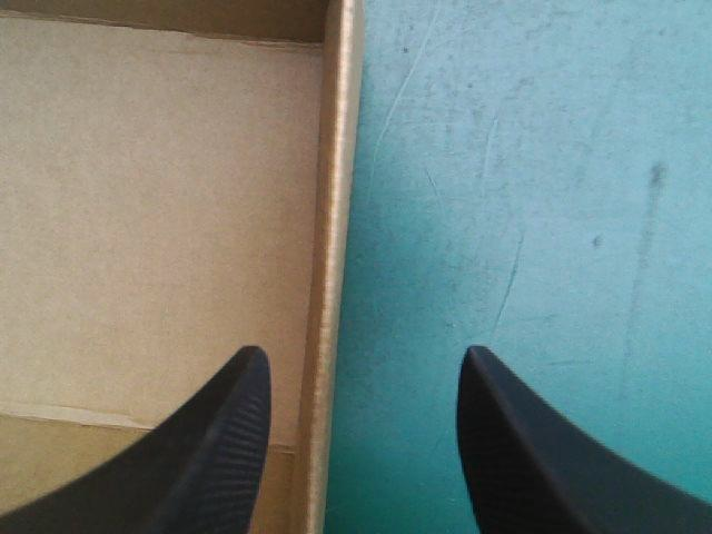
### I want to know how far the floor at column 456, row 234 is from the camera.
Around 9.5 in.

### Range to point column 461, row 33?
Around 9.2 in.

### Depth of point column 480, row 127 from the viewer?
Around 9.3 in.

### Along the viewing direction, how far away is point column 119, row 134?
Around 9.4 in.

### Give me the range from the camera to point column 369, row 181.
Around 9.5 in.

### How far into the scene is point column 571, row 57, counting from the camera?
Around 9.2 in.

